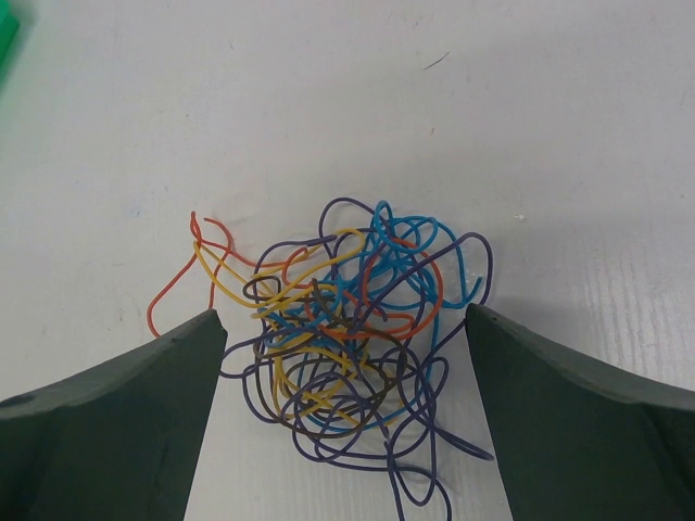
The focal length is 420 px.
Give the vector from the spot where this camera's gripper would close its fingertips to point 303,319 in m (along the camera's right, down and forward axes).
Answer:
(-0.020, 0.008, 0.051)

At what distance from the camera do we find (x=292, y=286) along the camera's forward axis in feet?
0.652

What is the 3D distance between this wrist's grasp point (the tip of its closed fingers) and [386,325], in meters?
0.060

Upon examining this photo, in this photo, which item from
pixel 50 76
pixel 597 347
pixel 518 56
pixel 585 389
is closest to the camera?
pixel 585 389

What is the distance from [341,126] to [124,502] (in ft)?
0.638

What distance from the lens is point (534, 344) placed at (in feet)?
0.343

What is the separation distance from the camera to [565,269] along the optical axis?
181 mm

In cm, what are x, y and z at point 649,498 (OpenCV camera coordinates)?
(4.6, 3.5, 6.4)

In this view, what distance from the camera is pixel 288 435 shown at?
0.731 feet

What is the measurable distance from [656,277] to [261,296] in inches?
7.15

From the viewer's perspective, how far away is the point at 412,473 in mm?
195

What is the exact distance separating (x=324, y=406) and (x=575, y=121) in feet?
0.558

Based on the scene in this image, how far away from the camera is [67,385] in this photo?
0.083m

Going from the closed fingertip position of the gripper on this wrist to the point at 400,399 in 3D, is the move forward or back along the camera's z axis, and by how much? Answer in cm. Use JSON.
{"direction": "forward", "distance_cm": 5.1}

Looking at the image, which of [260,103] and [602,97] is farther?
[260,103]

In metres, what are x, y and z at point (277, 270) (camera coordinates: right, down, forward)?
(-0.039, 0.002, 0.230)

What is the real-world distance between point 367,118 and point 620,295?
145 millimetres

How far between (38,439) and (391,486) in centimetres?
17.2

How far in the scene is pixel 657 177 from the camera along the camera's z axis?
0.563 ft

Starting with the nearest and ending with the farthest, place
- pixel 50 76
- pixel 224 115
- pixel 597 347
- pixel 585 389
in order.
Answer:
pixel 585 389 → pixel 597 347 → pixel 224 115 → pixel 50 76

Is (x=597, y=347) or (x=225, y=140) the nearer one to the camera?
(x=597, y=347)

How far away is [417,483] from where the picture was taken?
19.4 cm

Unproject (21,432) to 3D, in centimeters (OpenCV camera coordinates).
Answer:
(-4.5, 2.3, 5.7)

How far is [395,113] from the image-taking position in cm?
21.8

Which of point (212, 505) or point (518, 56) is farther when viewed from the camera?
point (212, 505)

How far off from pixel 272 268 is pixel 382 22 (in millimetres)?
146

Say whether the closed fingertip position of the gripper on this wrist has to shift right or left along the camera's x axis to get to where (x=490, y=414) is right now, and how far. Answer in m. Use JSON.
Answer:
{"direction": "right", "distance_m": 0.044}
